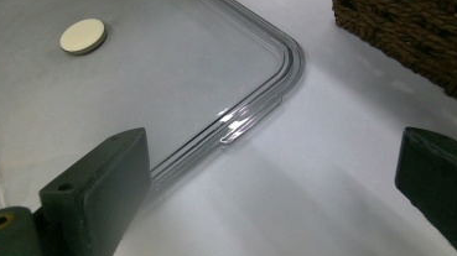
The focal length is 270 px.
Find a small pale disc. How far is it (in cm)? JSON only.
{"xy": [82, 37], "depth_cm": 20.3}
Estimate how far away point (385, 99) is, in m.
0.143
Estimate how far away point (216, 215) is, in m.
0.125
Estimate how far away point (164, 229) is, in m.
0.126
